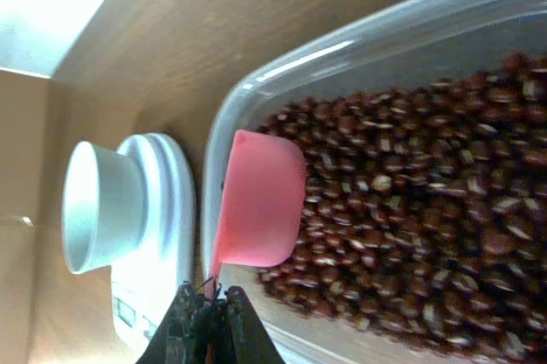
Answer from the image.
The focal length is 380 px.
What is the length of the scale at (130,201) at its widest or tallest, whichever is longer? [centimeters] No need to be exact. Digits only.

22

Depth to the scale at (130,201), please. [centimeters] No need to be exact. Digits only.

32

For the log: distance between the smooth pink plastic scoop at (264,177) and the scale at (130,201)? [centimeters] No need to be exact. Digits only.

22

